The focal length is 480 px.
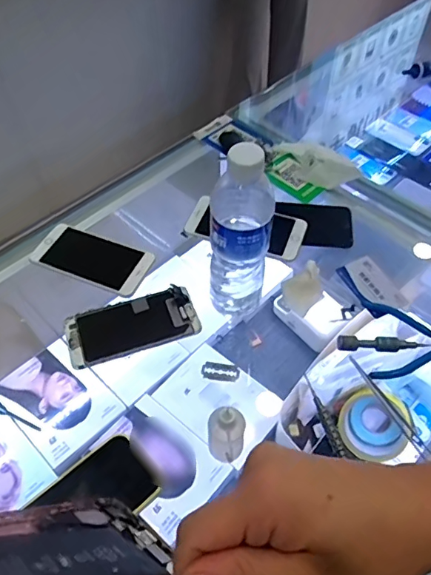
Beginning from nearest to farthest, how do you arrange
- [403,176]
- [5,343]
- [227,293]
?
[227,293]
[5,343]
[403,176]

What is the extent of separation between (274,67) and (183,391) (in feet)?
5.36

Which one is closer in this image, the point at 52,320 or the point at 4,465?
the point at 4,465

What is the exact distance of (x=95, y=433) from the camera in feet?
2.37

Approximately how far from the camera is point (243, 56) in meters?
1.84

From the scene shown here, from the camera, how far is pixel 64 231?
65.9cm

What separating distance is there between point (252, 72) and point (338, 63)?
0.94 m

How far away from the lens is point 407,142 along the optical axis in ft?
3.90

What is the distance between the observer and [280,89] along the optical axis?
7.373 feet

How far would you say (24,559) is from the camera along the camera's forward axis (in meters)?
0.20

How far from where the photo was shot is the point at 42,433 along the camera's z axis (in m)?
0.71

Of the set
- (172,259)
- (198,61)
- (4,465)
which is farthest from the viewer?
(198,61)

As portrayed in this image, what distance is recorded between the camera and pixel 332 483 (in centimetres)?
19.6

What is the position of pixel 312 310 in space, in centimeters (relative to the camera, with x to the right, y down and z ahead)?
(17.8, 4.2, 89.0)

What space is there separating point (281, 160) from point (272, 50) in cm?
137.8

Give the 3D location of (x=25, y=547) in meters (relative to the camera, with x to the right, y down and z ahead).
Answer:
(-0.084, 0.115, 0.212)

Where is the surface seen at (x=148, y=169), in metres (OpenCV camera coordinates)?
(-0.118, -0.208, 0.854)

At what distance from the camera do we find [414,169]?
3.715 ft

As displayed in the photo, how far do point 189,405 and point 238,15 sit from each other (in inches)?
61.73

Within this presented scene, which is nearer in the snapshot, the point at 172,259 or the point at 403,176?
the point at 172,259

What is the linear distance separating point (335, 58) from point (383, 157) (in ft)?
5.28

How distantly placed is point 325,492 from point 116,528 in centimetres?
13.7

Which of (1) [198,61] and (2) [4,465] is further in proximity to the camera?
(1) [198,61]
